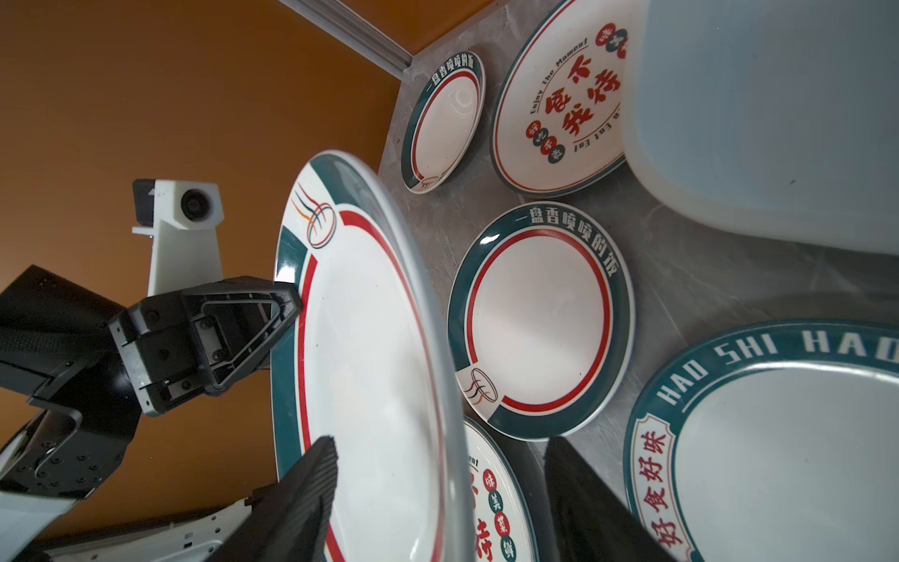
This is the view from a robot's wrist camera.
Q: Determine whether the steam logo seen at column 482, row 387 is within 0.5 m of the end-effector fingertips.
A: yes
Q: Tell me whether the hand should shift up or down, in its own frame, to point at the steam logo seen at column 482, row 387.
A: down
